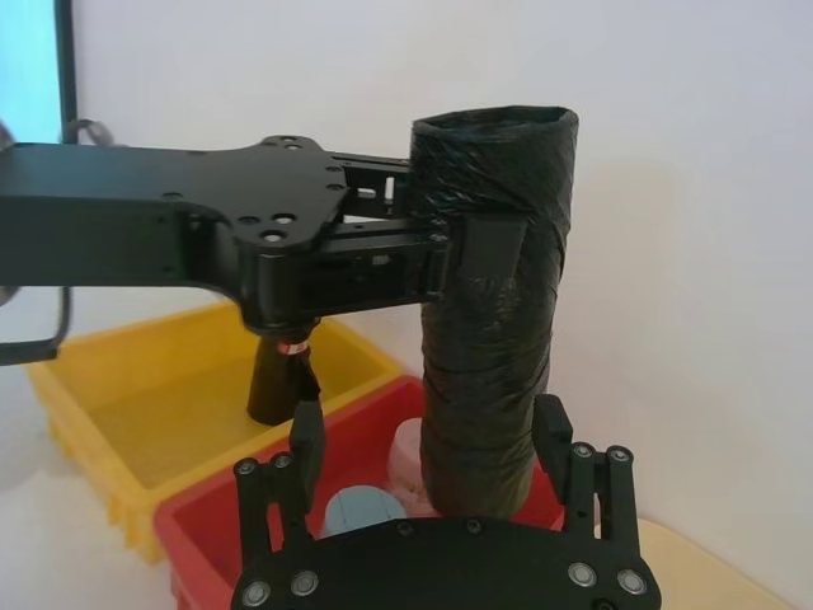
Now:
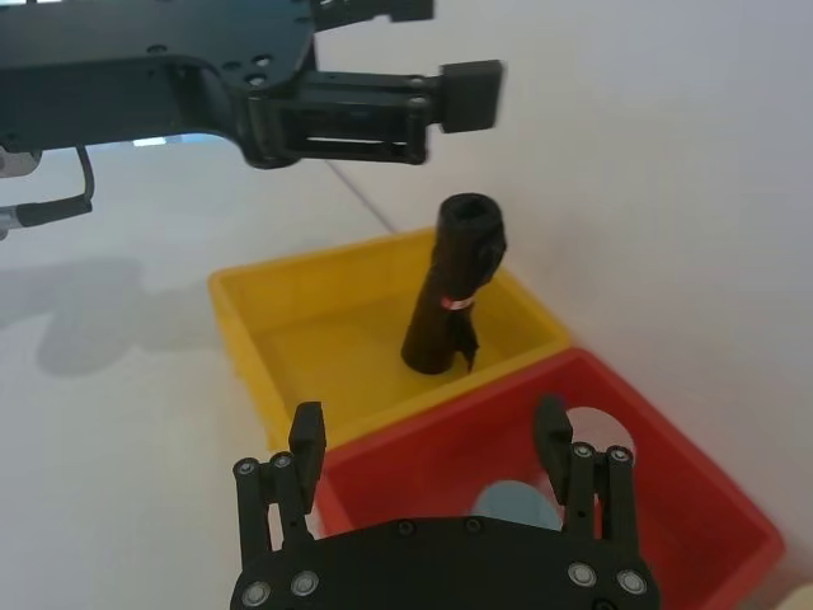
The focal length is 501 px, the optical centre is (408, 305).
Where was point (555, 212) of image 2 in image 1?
hidden
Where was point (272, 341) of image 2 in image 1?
[105, 417]
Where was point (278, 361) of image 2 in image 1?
[114, 436]
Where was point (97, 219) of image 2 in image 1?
out of view
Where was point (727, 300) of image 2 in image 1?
hidden
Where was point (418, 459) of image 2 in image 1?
hidden
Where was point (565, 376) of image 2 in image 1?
[400, 401]
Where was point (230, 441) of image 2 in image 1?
[60, 525]
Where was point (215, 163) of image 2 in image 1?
hidden
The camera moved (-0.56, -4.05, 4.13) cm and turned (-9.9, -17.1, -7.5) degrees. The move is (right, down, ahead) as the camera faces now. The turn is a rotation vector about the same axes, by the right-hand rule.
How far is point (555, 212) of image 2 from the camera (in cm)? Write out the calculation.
Same point in image 1: hidden, so can't triangulate
Depth ≈ 40.1 cm
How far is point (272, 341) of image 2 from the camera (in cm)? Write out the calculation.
Same point in image 1: (105, 417)
Lens distortion: small
Without the rotation = (105, 417) rotated by (9.9, 17.1, 7.5) degrees = (281, 295)
Shift in y = 295 − 341 = -46 px
Pixels from centre = 295 − 305 = -10 px
Depth = (focal length × move down − pixels from centre × move ahead) / shift = (501 × (-4.05) − (-10) × 4.13) / (-46) = (-2029.05 − (-41.3)) / (-46) = -1987.75 / (-46) = 43.2 cm
